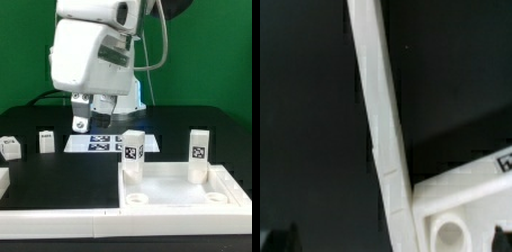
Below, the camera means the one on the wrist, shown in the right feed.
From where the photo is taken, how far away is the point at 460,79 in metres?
0.200

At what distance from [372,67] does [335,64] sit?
0.053m

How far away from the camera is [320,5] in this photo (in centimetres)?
21.3

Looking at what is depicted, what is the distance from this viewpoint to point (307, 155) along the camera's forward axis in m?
0.235

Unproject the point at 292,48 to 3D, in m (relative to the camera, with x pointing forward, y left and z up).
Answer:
(0.223, 0.091, 0.042)

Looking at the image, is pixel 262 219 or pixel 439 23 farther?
pixel 262 219

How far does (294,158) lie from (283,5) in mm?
86

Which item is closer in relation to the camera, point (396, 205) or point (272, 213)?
point (396, 205)

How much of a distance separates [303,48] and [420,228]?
14.4cm

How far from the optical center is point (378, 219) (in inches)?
9.04

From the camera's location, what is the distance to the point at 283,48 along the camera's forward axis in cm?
22.4

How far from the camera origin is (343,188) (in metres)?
0.232

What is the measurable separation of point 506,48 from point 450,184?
77 mm

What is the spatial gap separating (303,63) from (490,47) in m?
0.170

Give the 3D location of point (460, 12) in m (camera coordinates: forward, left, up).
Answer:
(0.193, -0.062, 0.053)

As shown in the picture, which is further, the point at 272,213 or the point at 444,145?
the point at 272,213

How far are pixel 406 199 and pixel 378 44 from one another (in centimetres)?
7.5

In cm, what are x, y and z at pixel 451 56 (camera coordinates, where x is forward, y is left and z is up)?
(19.8, -5.6, 3.4)

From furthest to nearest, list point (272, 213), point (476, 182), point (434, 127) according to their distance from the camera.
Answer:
point (272, 213)
point (434, 127)
point (476, 182)

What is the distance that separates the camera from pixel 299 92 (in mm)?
227

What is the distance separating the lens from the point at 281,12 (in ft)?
0.722

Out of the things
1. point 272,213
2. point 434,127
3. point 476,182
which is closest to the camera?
point 476,182

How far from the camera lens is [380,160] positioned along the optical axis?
0.192m
